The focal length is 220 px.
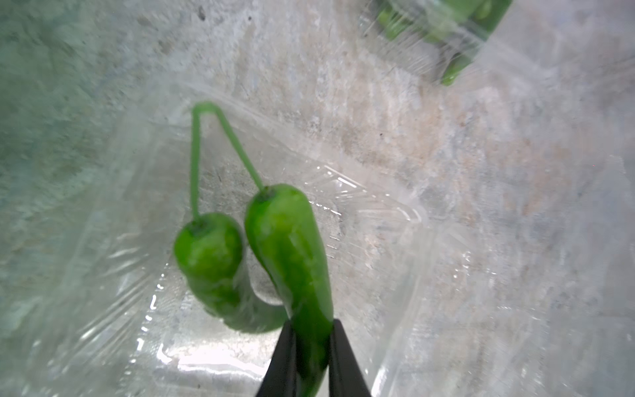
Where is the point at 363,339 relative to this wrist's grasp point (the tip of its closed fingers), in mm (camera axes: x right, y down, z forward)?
(38, 45, 69)

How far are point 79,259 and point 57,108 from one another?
69mm

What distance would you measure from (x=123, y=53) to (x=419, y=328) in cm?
25.7

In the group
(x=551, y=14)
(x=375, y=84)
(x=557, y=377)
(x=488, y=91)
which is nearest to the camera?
(x=375, y=84)

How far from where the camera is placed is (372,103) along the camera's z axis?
15.9 centimetres

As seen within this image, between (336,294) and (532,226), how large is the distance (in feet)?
0.705

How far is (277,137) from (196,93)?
0.162 feet

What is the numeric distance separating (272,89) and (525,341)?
0.322 meters

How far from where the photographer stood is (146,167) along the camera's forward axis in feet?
0.385

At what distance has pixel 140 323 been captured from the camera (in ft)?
0.391

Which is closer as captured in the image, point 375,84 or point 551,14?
point 375,84

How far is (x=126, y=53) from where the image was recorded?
0.113 m

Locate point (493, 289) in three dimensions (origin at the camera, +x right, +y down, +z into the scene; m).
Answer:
(0.168, 0.076, 0.205)

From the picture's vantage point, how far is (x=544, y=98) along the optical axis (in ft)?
0.727

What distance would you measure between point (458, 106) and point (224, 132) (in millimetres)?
184

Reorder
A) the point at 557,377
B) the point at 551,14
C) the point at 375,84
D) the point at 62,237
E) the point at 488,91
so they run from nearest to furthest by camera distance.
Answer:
the point at 62,237, the point at 375,84, the point at 488,91, the point at 551,14, the point at 557,377

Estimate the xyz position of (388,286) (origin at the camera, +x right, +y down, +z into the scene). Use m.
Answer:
(0.058, 0.060, 0.169)

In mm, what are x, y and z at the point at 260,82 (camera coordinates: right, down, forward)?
(-32, -67, 134)

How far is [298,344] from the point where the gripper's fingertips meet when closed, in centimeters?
1.2

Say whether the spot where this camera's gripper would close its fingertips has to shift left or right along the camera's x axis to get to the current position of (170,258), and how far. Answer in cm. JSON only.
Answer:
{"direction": "left", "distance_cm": 7.9}

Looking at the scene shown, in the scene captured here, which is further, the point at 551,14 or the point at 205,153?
the point at 551,14

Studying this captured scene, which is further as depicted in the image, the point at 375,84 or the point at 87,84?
the point at 375,84

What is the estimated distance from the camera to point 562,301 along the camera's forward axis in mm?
242

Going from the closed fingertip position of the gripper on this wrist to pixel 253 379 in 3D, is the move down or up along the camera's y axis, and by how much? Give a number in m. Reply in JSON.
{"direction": "down", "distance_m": 0.054}

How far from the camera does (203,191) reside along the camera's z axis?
0.127m

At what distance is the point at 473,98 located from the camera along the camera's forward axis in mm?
189

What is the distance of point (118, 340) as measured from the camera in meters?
0.117
